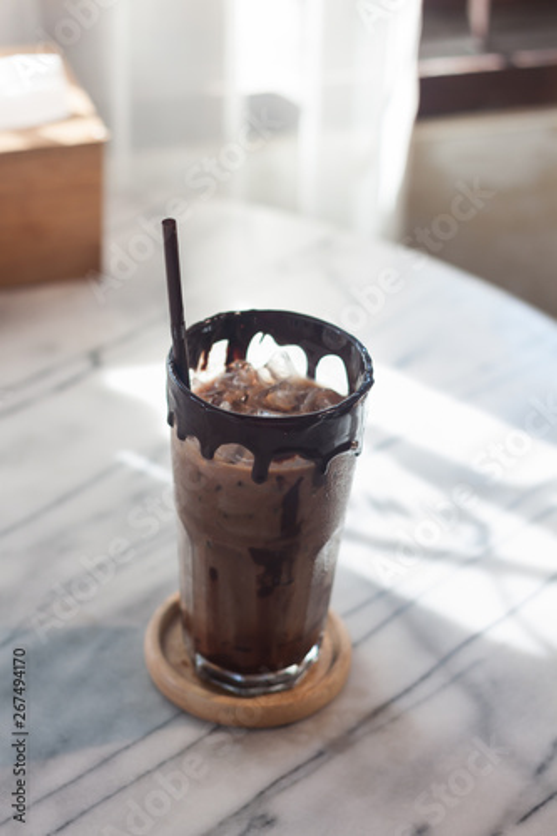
> Point <479, 527> or the black drinking straw, farther from camera?
Point <479, 527>
> Work out how far the wooden coaster @ <229, 704> is from the camera's viewpoint. (Unit: cm)
74 centimetres
> How far off is the iced coffee drink @ <263, 499> from point <465, 382> in cm?
34 centimetres
> the iced coffee drink or point <360, 509> nearer to camera
The iced coffee drink
> Where along the depth axis is point <429, 430>, counting from the camera in cm?
95 centimetres
> How far are the black drinking straw @ <176, 298> and the wooden coaster @ <229, 704> from each other in cm?
19 centimetres
> How far does point <465, 382> lie from the point of view of this shot in cm?
100 centimetres
